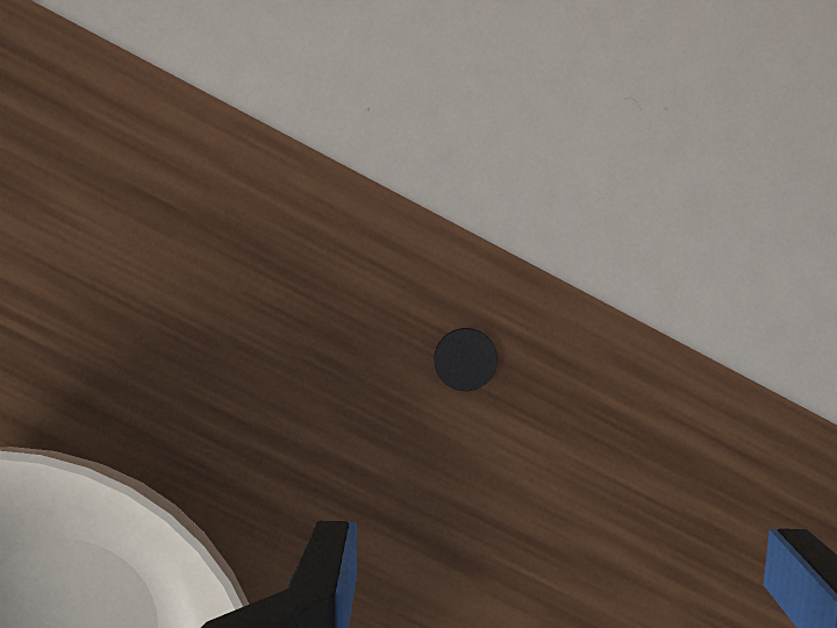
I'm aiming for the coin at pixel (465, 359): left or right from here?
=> Left
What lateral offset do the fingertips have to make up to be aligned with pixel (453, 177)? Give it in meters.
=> Left: 0.015 m
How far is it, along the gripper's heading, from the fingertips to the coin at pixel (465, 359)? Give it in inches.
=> Approx. 6.4 in
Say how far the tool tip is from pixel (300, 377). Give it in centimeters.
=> Approx. 17.9 cm
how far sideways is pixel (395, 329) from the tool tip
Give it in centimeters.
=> Left: 3.8 cm
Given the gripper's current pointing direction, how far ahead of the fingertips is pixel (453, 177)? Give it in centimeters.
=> Approx. 16.8 cm
